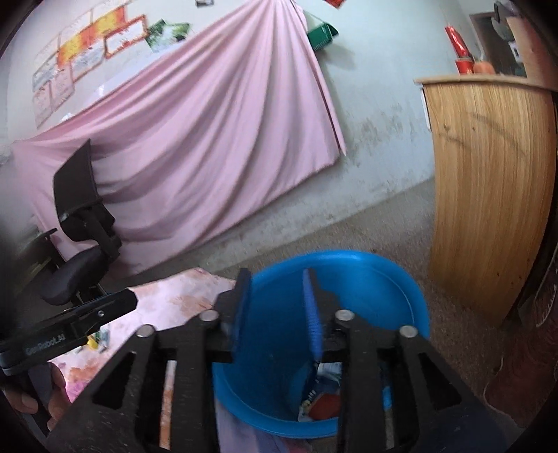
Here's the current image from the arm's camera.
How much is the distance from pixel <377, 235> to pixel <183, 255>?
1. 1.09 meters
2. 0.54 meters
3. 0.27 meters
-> 1. 1.09 meters
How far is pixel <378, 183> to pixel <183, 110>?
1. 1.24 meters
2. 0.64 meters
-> 1. 1.24 meters
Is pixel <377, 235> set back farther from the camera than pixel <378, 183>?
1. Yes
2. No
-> 2. No
